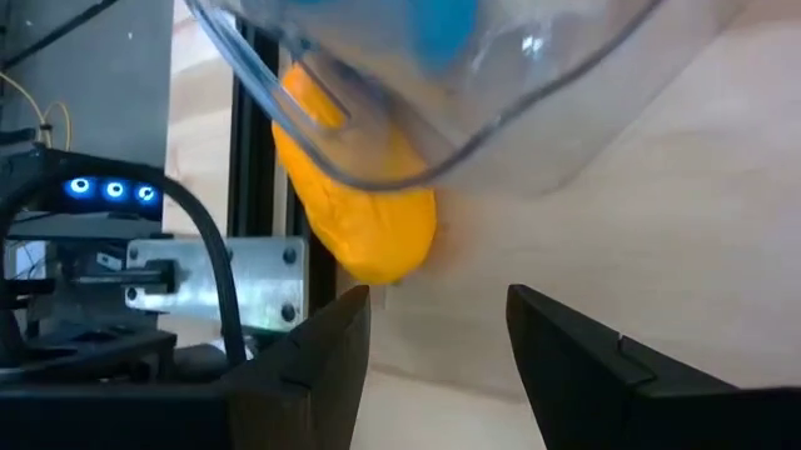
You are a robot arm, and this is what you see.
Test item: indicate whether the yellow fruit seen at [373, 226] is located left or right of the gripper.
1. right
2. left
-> 2
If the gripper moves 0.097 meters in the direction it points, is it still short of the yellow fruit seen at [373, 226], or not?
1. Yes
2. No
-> 2
